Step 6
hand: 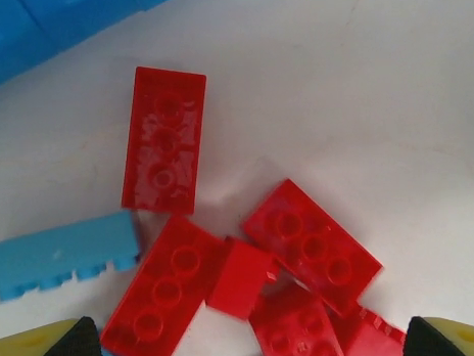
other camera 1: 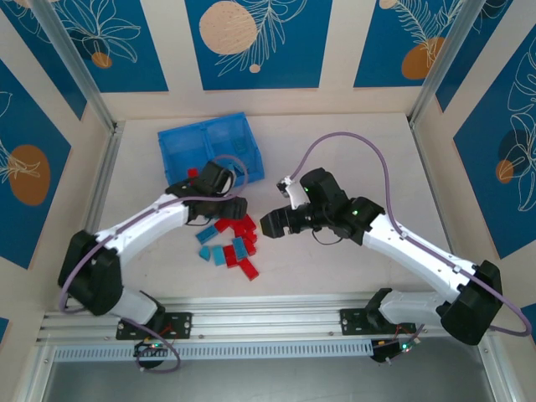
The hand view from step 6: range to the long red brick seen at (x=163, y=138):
18.1 centimeters
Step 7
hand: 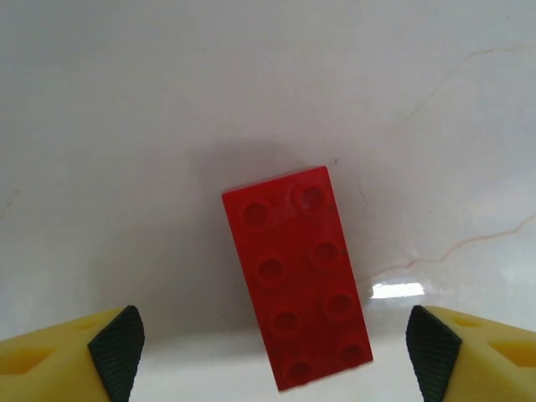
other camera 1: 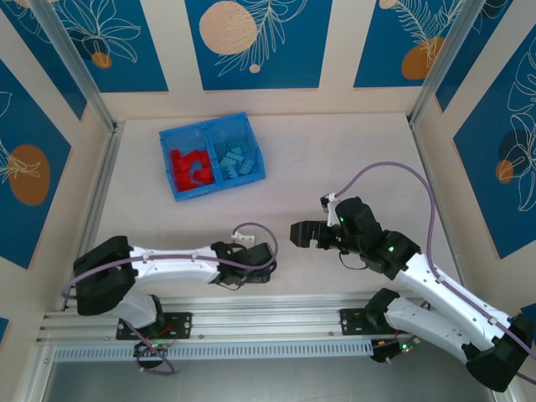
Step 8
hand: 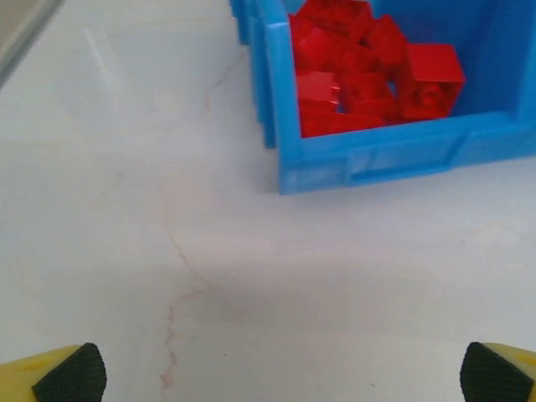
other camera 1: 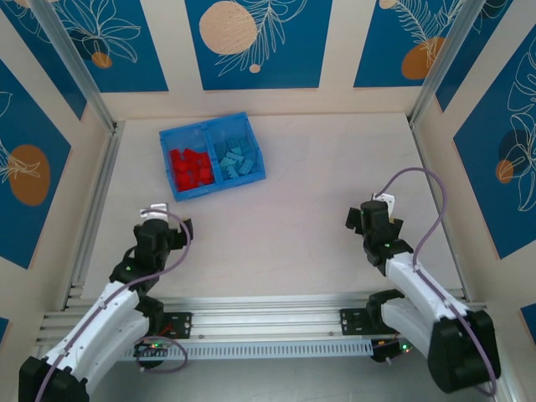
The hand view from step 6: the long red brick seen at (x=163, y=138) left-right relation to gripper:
Left
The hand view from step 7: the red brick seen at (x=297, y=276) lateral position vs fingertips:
Right 0.7 centimeters
